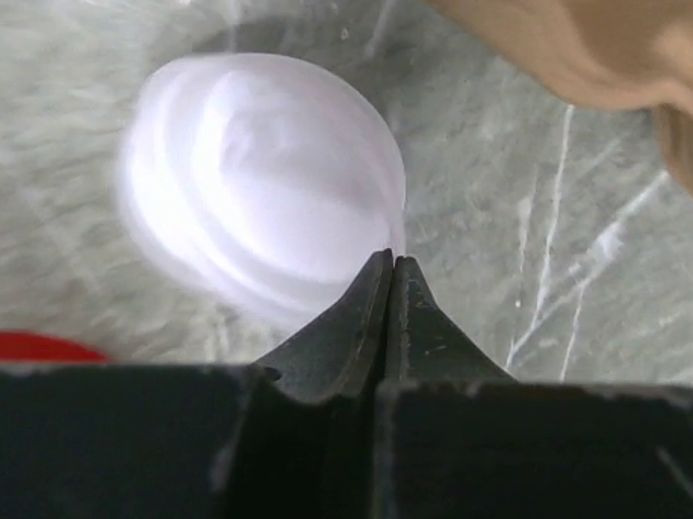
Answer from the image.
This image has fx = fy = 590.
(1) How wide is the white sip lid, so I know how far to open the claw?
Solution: 0.104 m
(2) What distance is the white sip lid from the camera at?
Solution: 0.207 m
